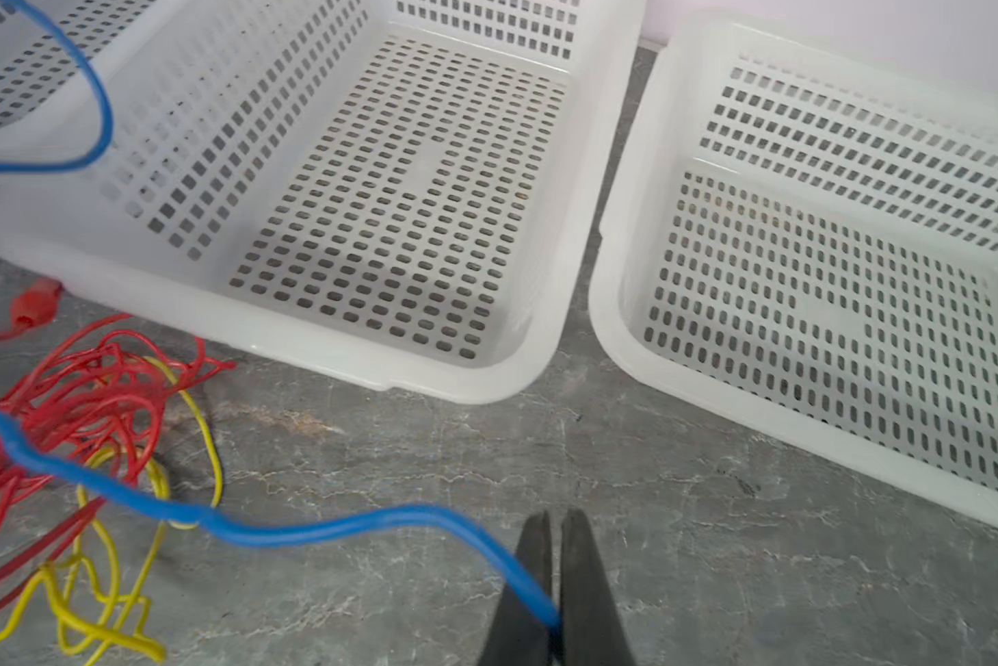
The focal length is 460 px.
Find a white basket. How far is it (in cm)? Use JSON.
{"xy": [333, 202], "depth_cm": 33.2}
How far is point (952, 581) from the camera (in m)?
0.270
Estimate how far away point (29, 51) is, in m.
0.367
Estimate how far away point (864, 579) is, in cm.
26.6
